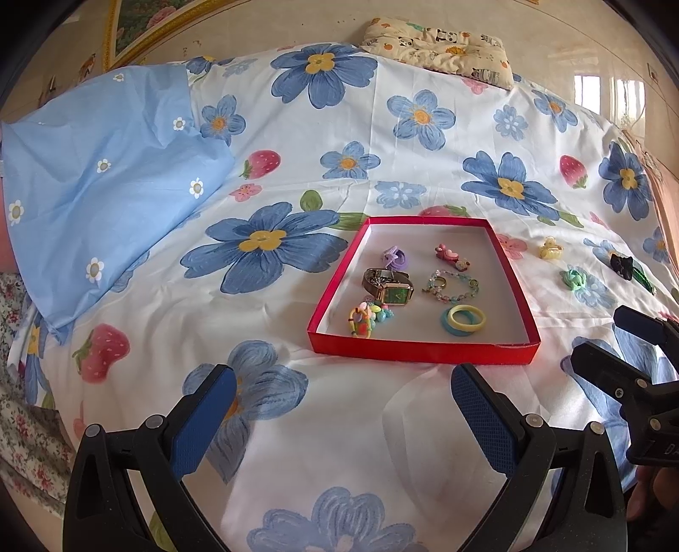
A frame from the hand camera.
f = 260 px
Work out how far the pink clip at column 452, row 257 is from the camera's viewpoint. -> About 33.9 cm.
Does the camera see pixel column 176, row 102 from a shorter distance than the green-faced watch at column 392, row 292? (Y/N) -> N.
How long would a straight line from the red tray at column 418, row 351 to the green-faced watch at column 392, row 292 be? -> About 8.7 cm.
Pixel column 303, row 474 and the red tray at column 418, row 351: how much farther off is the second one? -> About 7.3 cm.
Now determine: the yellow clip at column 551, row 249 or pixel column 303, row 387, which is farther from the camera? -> The yellow clip at column 551, row 249.
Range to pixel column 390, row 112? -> About 53.2 cm.
